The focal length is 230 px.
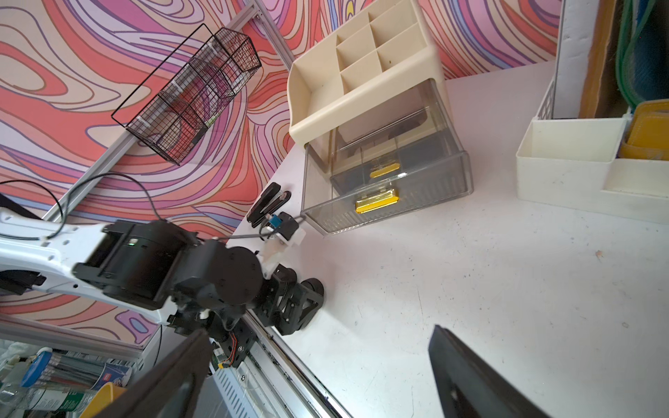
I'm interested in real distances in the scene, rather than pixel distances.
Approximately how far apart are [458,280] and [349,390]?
22.5 cm

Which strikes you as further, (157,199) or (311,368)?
(157,199)

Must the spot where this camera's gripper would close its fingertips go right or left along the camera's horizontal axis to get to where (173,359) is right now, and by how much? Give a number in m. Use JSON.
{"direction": "left", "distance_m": 0.050}

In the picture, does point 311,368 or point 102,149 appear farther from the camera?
point 102,149

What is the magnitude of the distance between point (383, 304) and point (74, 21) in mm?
857

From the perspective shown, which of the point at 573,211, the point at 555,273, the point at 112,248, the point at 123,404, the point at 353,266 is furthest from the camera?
the point at 353,266

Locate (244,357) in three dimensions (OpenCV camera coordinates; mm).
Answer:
(-163, 289, 484)

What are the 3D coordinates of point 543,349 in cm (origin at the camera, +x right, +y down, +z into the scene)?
(25.5, 15.2, 27.1)

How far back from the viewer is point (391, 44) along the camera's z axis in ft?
0.968

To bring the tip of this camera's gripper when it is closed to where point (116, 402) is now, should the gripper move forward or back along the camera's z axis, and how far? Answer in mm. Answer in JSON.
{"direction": "back", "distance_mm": 33}

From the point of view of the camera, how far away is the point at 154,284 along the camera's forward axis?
0.254 metres

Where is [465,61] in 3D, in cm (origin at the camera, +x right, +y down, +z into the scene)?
(35.5, -34.0, 58.2)

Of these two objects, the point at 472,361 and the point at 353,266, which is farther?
the point at 353,266

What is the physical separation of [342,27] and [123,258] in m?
0.409

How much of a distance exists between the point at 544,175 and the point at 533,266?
4.59 inches

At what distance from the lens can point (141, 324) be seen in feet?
2.280

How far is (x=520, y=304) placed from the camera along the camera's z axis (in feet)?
0.993

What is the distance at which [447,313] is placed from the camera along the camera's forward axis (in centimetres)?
33.9

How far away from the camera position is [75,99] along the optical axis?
0.539 meters

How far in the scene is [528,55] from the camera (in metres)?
0.505

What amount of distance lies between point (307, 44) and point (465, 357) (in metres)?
0.919

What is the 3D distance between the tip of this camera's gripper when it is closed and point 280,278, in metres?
0.263

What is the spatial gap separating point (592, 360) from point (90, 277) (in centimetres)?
52.5

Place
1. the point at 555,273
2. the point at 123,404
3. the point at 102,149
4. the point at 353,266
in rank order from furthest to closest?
the point at 102,149 > the point at 353,266 > the point at 555,273 > the point at 123,404

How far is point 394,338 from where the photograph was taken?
35.8 centimetres

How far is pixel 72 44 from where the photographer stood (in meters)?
0.523

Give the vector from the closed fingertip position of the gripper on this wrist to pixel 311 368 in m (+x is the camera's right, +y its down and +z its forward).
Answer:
(-0.021, 0.206, 0.307)
